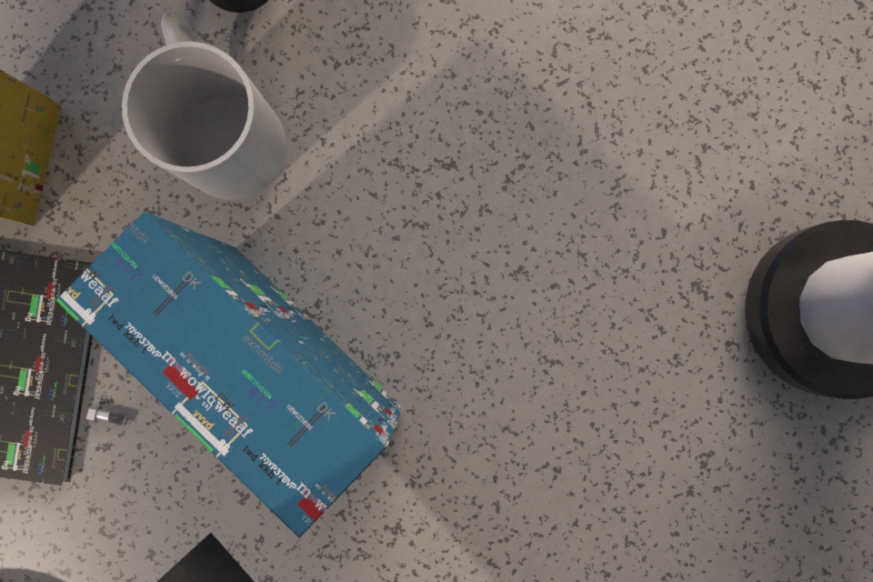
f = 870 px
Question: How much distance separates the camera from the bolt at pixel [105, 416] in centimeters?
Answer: About 60.1 cm.

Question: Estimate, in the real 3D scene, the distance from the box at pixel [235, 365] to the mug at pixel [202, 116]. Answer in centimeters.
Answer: About 26.4 cm.

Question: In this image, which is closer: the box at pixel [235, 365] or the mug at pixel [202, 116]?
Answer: The box.

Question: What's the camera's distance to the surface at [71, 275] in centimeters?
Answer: About 60.1 cm.

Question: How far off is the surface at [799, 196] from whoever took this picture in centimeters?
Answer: About 61.8 cm.

